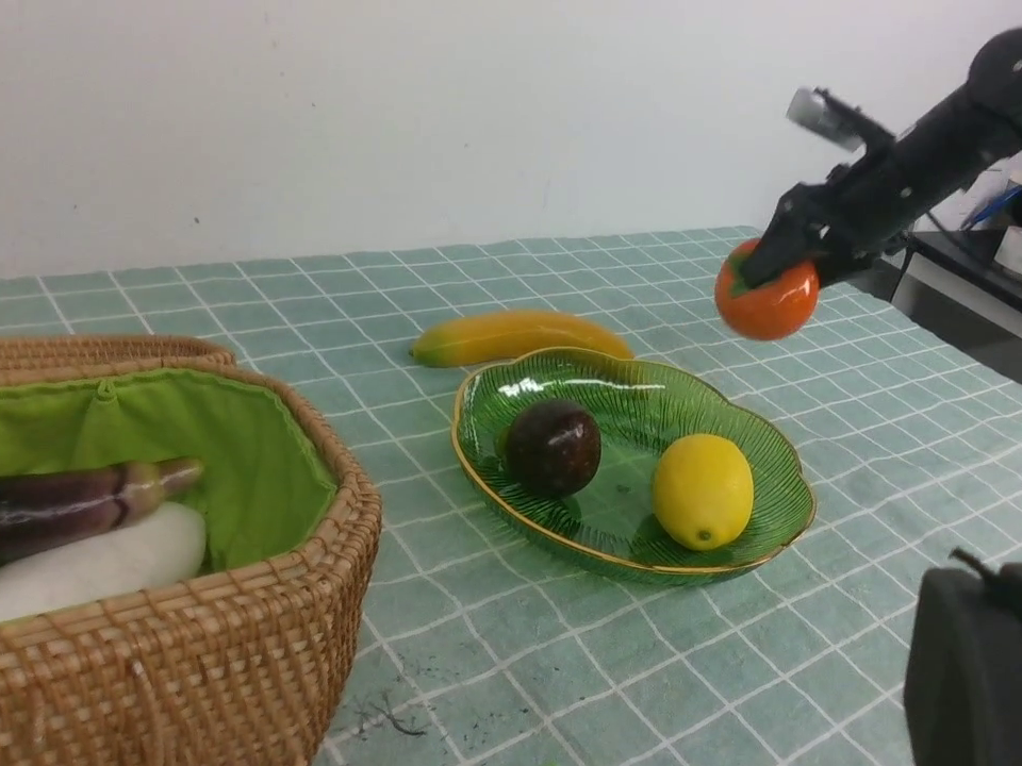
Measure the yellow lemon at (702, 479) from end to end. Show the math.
Real span ~ 7.4 cm
Edge pixels: (702, 434), (702, 550)
Span in pixels = 550 - 434 = 116 px
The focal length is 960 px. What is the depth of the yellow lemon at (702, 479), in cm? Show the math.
Distance from the camera = focal length * real span / span in pixels = 960 * 7.4 / 116 = 61.2 cm
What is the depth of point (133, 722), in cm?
32.9
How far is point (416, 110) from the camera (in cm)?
83.2
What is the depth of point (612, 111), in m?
0.97
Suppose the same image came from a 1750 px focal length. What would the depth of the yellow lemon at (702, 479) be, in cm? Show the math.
Distance from the camera = focal length * real span / span in pixels = 1750 * 7.4 / 116 = 111.6 cm
